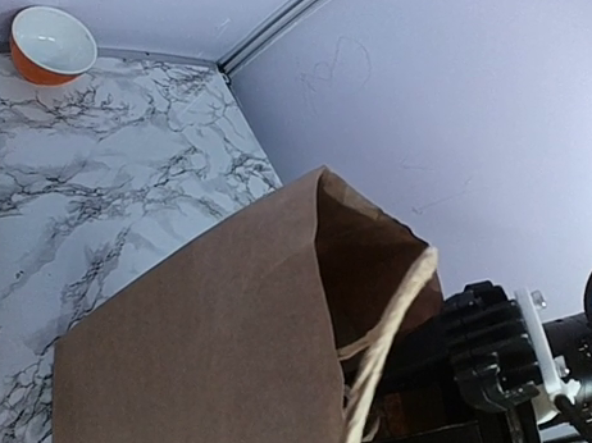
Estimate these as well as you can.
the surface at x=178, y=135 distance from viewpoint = 63.0 centimeters
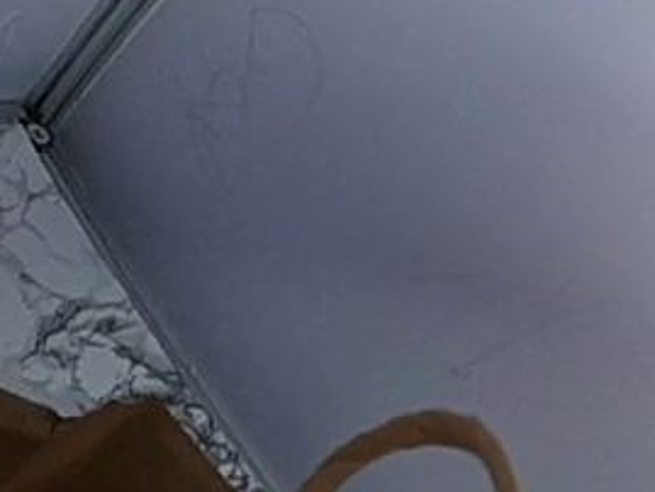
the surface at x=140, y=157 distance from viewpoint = 76.9 centimeters
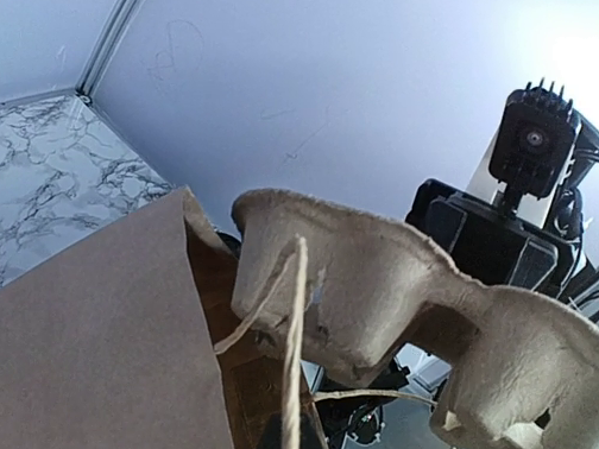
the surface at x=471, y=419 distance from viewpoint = 12.3 centimeters
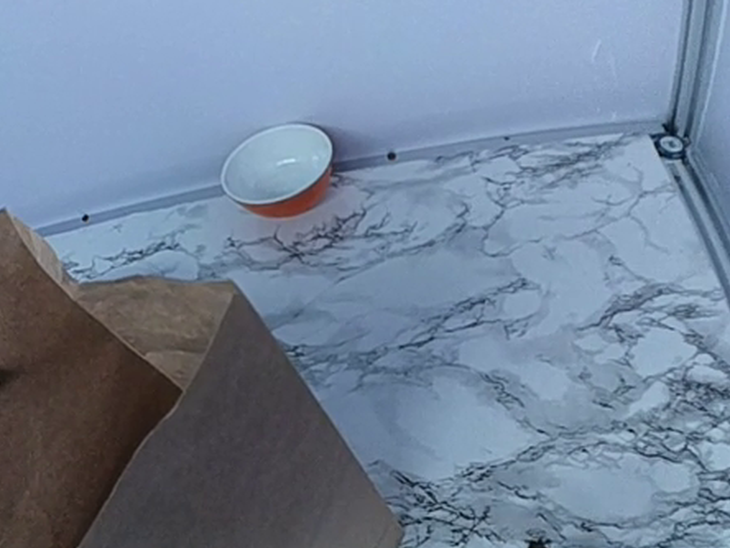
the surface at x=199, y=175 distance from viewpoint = 65.5 centimeters
